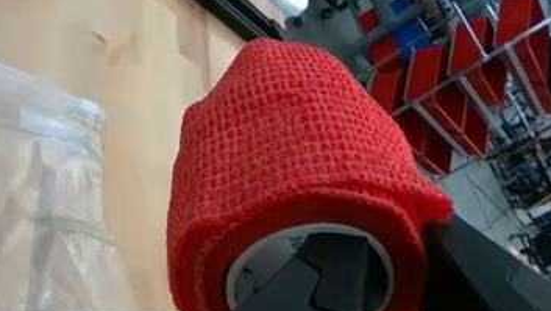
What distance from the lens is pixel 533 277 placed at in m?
0.07

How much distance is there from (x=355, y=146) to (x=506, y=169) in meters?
4.64

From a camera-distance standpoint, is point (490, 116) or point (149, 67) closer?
point (149, 67)

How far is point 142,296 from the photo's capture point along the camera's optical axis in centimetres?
36.8

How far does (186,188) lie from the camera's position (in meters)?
0.10

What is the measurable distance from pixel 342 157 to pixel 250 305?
3.2 cm

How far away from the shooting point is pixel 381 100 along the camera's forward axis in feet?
10.50

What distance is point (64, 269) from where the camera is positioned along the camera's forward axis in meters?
0.33

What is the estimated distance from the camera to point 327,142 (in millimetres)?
88

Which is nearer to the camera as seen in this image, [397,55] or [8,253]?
[8,253]

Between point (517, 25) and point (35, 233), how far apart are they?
3.02 meters

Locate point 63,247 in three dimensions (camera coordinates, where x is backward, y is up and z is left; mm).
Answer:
(-339, -57, 131)

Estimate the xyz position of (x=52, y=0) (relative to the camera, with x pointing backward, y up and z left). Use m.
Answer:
(-0.441, 0.130, 0.184)

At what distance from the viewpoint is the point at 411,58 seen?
3.21 m

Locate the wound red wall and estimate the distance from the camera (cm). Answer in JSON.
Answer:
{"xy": [380, 211], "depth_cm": 8.0}

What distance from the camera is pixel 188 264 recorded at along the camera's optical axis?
0.288 ft

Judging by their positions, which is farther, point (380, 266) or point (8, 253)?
point (8, 253)

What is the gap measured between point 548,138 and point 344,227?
15.222 feet
